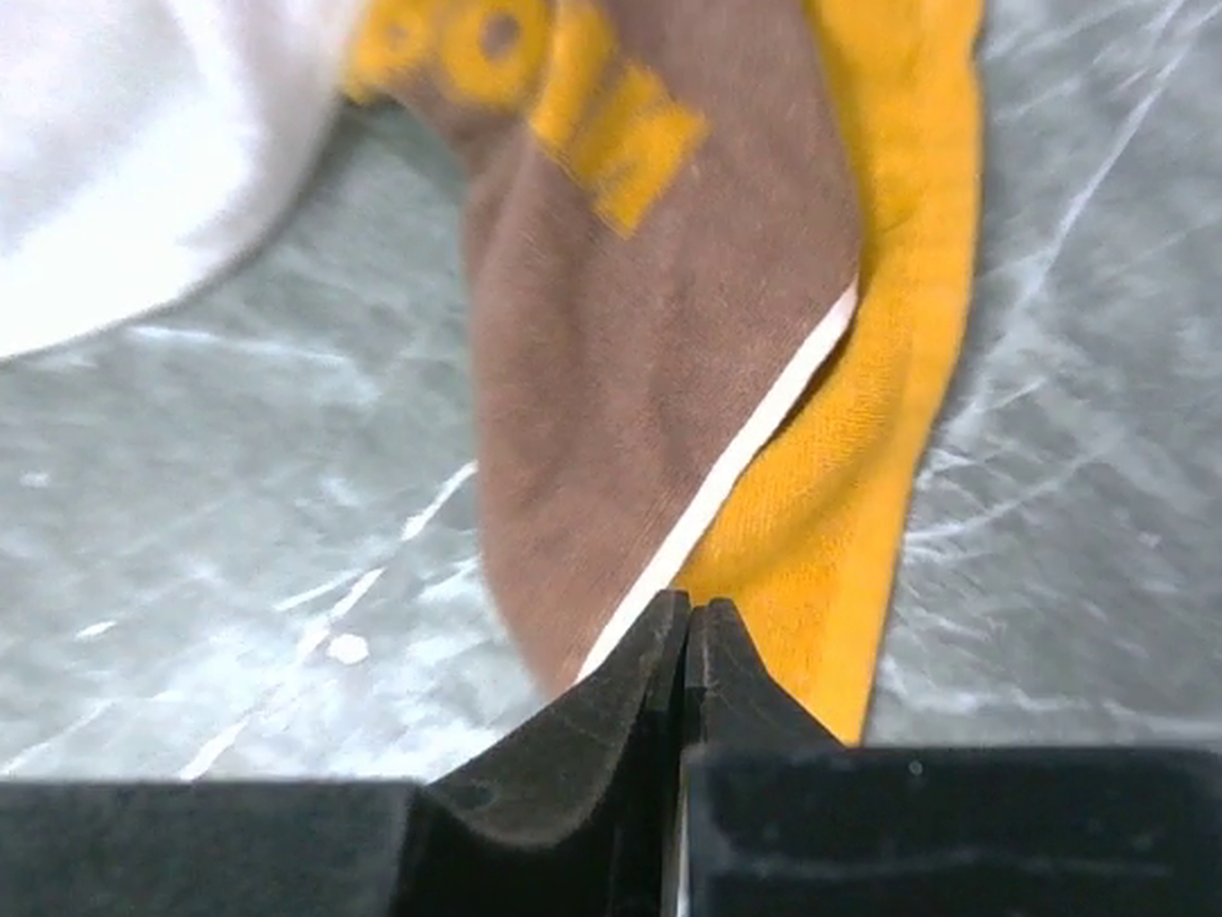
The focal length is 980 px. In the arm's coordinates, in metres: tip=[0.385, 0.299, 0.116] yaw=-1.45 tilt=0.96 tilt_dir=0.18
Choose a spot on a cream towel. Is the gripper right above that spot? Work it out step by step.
Cream towel: pixel (5, 141)
Spot straight below the gripper: (743, 602)
Offset right in the image ≈ -0.195 m
Offset up in the image ≈ 0.121 m
Image right, in the arm's axes = (cos(yaw), sin(yaw)) = (cos(-1.45), sin(-1.45)) = (0.121, -0.993)
Image up, in the arm's axes = (-sin(yaw), cos(yaw)) = (0.993, 0.121)
Move = offset right × image right + offset up × image up = -0.195 × (0.121, -0.993) + 0.121 × (0.993, 0.121) = (0.097, 0.208) m
Goal = tip + move = (0.385, 0.299) + (0.097, 0.208) = (0.482, 0.507) m
Distance to move = √(0.097² + 0.208²) = 0.230 m
Lined up (within 0.02 m)? 0.230 ≥ 0.02, so no
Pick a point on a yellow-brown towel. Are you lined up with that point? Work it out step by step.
Yellow-brown towel: pixel (660, 342)
Spot straight below the gripper: (743, 602)
Offset right in the image ≈ -0.019 m
Offset up in the image ≈ 0.065 m
Image right, in the arm's axes = (cos(yaw), sin(yaw)) = (cos(-1.45), sin(-1.45)) = (0.121, -0.993)
Image up, in the arm's axes = (-sin(yaw), cos(yaw)) = (0.993, 0.121)
Move = offset right × image right + offset up × image up = -0.019 × (0.121, -0.993) + 0.065 × (0.993, 0.121) = (0.062, 0.027) m
Goal = tip + move = (0.385, 0.299) + (0.062, 0.027) = (0.447, 0.326) m
Distance to move = √(0.062² + 0.027²) = 0.068 m
Lined up (within 0.02 m)? 0.068 ≥ 0.02, so no
